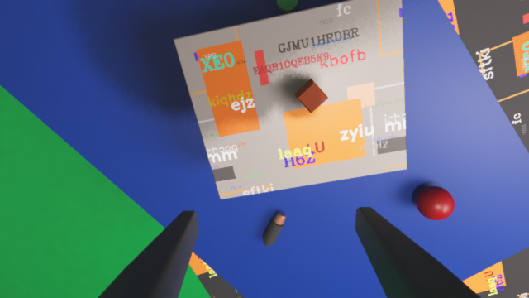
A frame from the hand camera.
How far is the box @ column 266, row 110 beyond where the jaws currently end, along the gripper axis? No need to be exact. 6 in.
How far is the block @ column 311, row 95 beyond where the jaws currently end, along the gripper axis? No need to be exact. 5 in.
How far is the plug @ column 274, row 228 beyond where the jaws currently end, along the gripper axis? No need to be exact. 8 in.
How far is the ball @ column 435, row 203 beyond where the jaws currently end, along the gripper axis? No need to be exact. 7 in.
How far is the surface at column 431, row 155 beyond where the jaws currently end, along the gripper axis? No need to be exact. 9 in.
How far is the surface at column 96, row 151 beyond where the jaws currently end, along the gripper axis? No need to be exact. 9 in.
